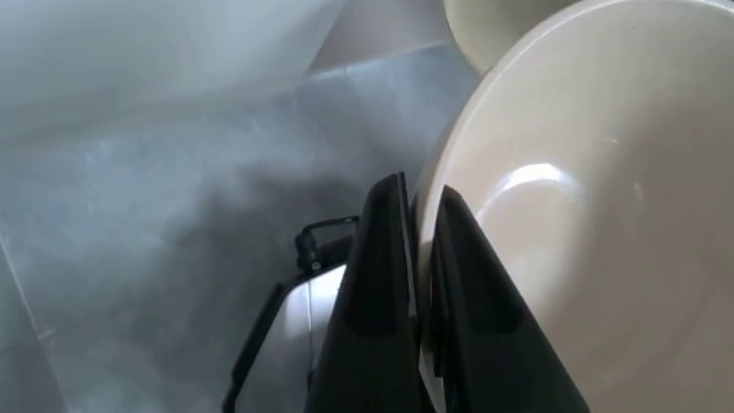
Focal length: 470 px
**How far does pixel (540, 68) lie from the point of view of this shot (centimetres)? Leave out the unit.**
12.7

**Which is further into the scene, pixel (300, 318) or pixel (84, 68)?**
pixel (300, 318)

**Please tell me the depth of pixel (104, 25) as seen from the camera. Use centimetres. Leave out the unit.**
28.5

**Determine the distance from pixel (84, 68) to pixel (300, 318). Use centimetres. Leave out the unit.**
31.4

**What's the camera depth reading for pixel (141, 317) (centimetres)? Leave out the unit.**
68.6

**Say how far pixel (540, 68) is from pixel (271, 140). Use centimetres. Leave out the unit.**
64.7

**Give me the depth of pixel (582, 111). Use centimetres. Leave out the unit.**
14.7

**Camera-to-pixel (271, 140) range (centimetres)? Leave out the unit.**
73.9

